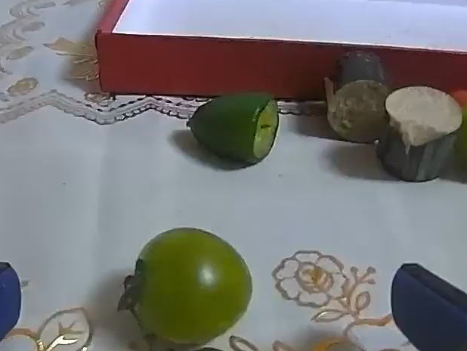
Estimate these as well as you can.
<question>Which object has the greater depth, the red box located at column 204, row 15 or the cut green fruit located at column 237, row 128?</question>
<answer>the red box</answer>
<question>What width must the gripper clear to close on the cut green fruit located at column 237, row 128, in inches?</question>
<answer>The cut green fruit located at column 237, row 128: about 1.5 inches.</answer>
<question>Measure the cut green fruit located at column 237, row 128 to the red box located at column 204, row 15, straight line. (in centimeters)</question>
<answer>19.3 centimeters or so.</answer>
